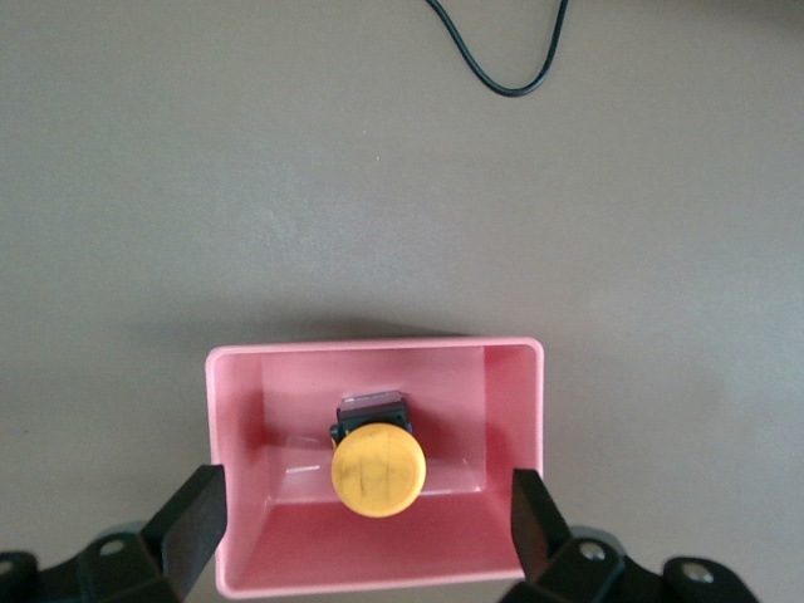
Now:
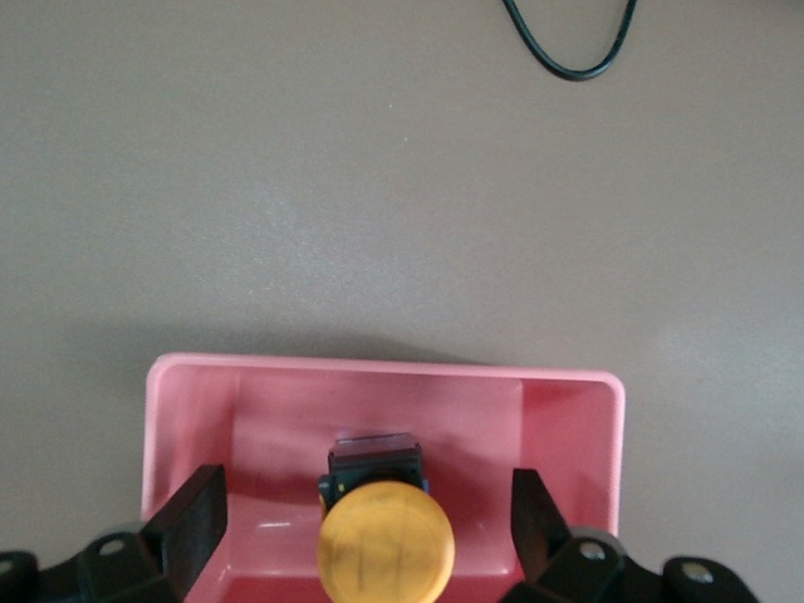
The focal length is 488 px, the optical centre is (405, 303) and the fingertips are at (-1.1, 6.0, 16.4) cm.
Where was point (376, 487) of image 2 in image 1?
[368, 427]
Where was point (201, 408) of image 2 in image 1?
[241, 383]
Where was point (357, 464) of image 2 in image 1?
[358, 415]
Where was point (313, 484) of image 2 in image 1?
[326, 431]
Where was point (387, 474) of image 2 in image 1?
[378, 419]
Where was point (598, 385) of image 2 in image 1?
[526, 347]
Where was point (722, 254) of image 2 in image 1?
[643, 229]
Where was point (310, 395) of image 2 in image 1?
[320, 366]
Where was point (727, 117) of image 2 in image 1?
[644, 116]
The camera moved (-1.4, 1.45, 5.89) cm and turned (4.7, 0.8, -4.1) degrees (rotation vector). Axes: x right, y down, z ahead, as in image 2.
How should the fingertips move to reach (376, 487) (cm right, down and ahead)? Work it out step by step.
Match in image 1: (368, 427)
Lens distortion: small
Without the rotation = (368, 427) rotated by (-4.7, -0.8, 4.1) degrees = (350, 467)
Shift in x = 350 − 376 = -26 px
Pixels from centre = 350 − 405 = -55 px
Depth = (focal length × move right − pixels from centre × move ahead) ÷ shift = (488 × (-1.4) − (-55) × 5.89) ÷ (-26) = (-683.2 − (-323.95)) ÷ (-26) = -359.25 ÷ (-26) = 13.8 cm
Right of the camera = (x − centre x) × depth ÷ focal length = (376 − 405) × 13.8 ÷ 488 = -0.8 cm
Down from the camera = (y − centre y) × depth ÷ focal length = (487 − 303) × 13.8 ÷ 488 = 5.2 cm
Offset = (right, down, depth) − fingertips = (-0.8, 5.2, 13.8) − (-1.1, 6.0, 16.4) = (0.3, -0.8, -2.6) cm
Would closing now pinch that exact spot? maybe
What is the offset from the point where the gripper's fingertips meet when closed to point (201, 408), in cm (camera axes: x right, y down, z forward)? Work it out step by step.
Match in image 1: (241, 383)
Lens distortion: small
Without the rotation = (241, 383) rotated by (-4.7, -0.8, 4.1) degrees = (224, 413)
Shift in x = 224 − 201 = 23 px
Pixels from centre = 224 − 405 = -181 px
Depth = (focal length × move right − pixels from centre × move ahead) ÷ shift = (488 × (-1.4) − (-181) × 5.89) ÷ 23 = (-683.2 − (-1066.09)) ÷ 23 = 382.89 ÷ 23 = 16.6 cm
Right of the camera = (x − centre x) × depth ÷ focal length = (201 − 405) × 16.6 ÷ 488 = -6.9 cm
Down from the camera = (y − centre y) × depth ÷ focal length = (408 − 303) × 16.6 ÷ 488 = 3.6 cm
Offset = (right, down, depth) − fingertips = (-6.9, 3.6, 16.6) − (-1.1, 6.0, 16.4) = (-5.8, -2.4, 0.2) cm
Would closing now pinch that exact spot? no
